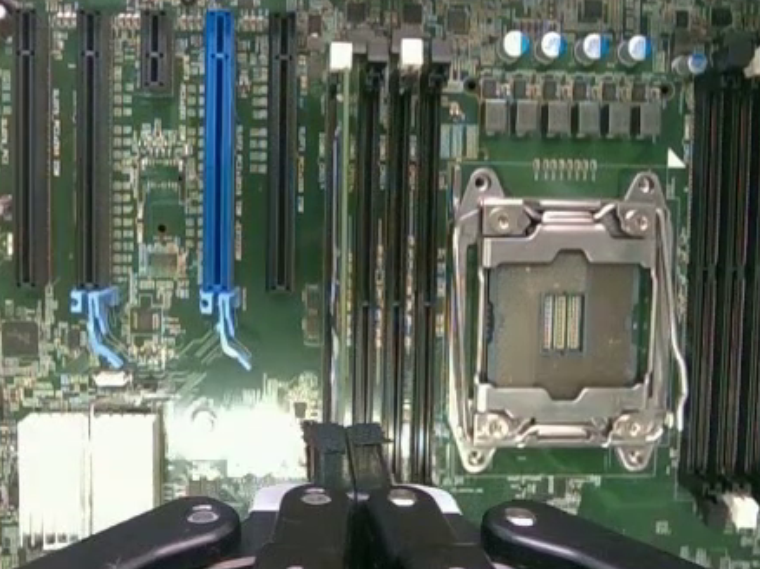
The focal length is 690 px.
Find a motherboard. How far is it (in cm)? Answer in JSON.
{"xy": [266, 163], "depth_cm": 23.1}
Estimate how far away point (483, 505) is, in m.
0.239
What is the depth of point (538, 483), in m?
0.239
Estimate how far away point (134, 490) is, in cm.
22.8
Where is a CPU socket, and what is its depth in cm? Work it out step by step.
Position in the image: (563, 358)
Edges: (567, 200), (567, 446)
Span in the image = 446 - 200 = 246 px
Physical span ≈ 8.4 cm
Distance = focal length · physical span / span in the image = 690 · 8.4 / 246 = 23.6 cm
